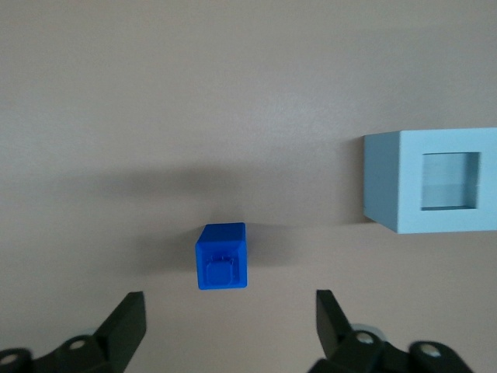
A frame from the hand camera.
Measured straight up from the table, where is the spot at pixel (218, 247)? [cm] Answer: approximately 7.0 cm
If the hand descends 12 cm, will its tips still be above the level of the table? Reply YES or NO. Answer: YES
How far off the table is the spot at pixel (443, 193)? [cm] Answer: approximately 7.2 cm
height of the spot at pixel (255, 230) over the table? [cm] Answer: approximately 0.0 cm
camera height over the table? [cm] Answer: approximately 32.9 cm
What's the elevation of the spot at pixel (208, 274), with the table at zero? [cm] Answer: approximately 7.5 cm
